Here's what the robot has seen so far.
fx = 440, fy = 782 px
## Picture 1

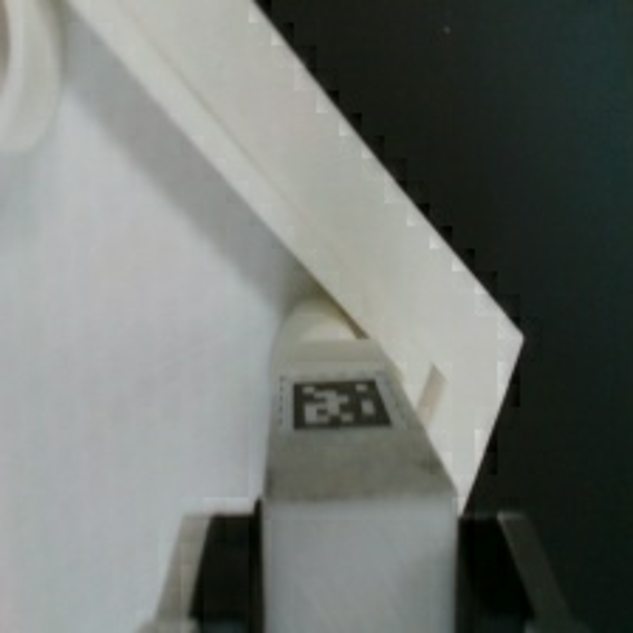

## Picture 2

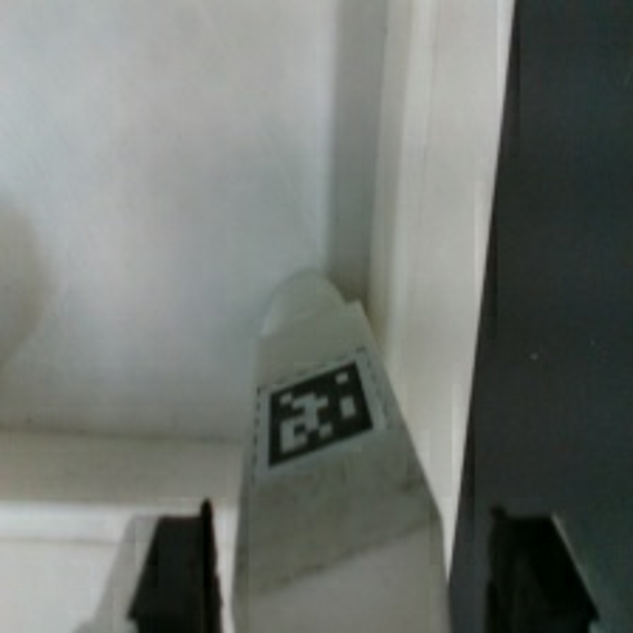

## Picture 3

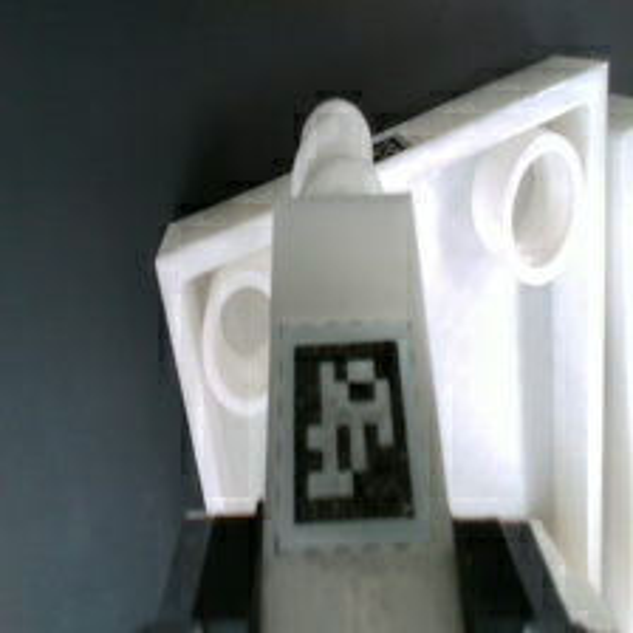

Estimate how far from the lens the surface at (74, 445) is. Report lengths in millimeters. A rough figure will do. roughly 193 mm
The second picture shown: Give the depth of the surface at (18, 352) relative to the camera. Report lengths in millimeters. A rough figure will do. roughly 141 mm
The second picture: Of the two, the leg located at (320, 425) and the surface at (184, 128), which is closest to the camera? the leg located at (320, 425)
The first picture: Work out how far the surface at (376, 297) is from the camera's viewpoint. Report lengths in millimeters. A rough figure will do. roughly 136 mm
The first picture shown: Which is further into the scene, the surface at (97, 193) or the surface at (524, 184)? the surface at (524, 184)
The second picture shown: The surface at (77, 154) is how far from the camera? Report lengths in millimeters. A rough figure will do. roughly 134 mm
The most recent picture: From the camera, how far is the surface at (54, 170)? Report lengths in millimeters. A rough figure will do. roughly 172 mm
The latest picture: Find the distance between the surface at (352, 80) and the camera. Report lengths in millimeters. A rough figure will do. roughly 181 mm
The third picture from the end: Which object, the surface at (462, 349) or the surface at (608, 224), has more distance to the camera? the surface at (608, 224)
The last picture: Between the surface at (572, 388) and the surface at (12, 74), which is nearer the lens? the surface at (12, 74)
